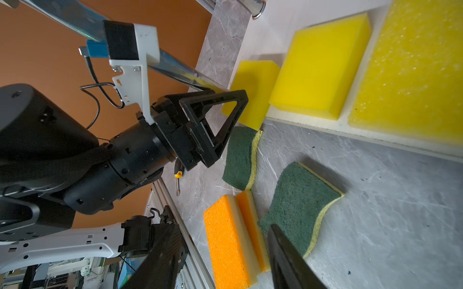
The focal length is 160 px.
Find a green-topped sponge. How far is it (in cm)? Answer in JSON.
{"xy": [238, 177], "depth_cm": 30.6}
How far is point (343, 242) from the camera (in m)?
0.189
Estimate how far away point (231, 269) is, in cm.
22.7
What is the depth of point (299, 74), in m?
0.176
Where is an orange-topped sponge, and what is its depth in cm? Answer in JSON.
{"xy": [235, 264], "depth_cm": 22.3}
